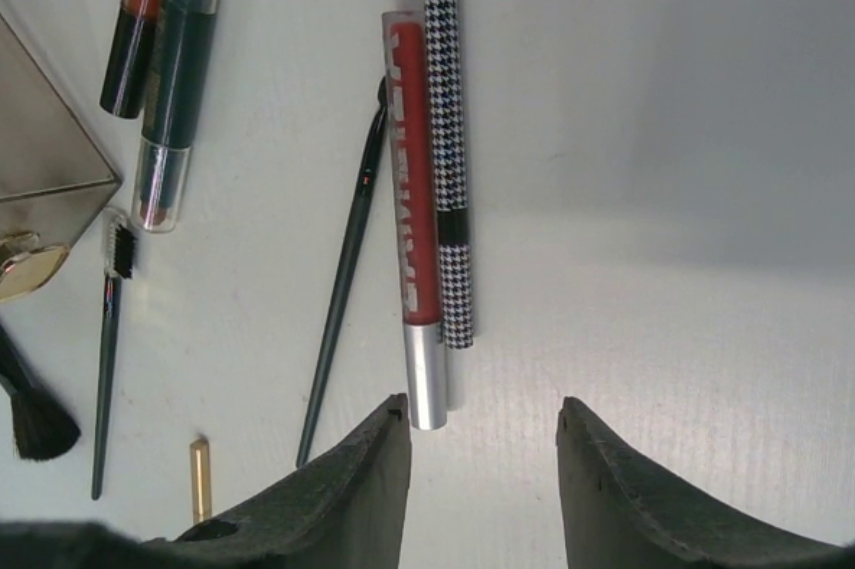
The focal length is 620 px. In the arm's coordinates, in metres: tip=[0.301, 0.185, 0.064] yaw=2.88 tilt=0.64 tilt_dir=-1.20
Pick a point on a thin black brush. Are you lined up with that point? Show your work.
Thin black brush: pixel (342, 300)
Where the gripper would land, going straight down: (556, 327)
Gap right in the image ≈ -0.080 m
Gap up in the image ≈ -0.001 m
Image right, in the arm's axes = (cos(yaw), sin(yaw)) = (cos(2.88), sin(2.88)) = (-0.966, 0.259)
Image up, in the arm's axes = (-sin(yaw), cos(yaw)) = (-0.259, -0.966)
Move = gap right × image right + gap up × image up = -0.080 × (-0.966, 0.259) + (-0.001) × (-0.259, -0.966) = (0.078, -0.020) m
New position = tip + move = (0.301, 0.185) + (0.078, -0.020) = (0.379, 0.165) m
Length of the move = √(0.078² + (-0.020)²) = 0.081 m
Lined up (within 0.02 m)? 0.081 ≥ 0.02, so no
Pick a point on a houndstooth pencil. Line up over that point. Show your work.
Houndstooth pencil: pixel (449, 163)
Where the gripper would land, going straight down: (556, 327)
Gap right in the image ≈ -0.033 m
Gap up in the image ≈ 0.050 m
Image right, in the arm's axes = (cos(yaw), sin(yaw)) = (cos(2.88), sin(2.88)) = (-0.966, 0.259)
Image up, in the arm's axes = (-sin(yaw), cos(yaw)) = (-0.259, -0.966)
Move = gap right × image right + gap up × image up = -0.033 × (-0.966, 0.259) + 0.050 × (-0.259, -0.966) = (0.019, -0.057) m
New position = tip + move = (0.301, 0.185) + (0.019, -0.057) = (0.320, 0.128) m
Length of the move = √(0.019² + (-0.057)²) = 0.060 m
Lined up before moving (within 0.02 m)? 0.060 ≥ 0.02, so no
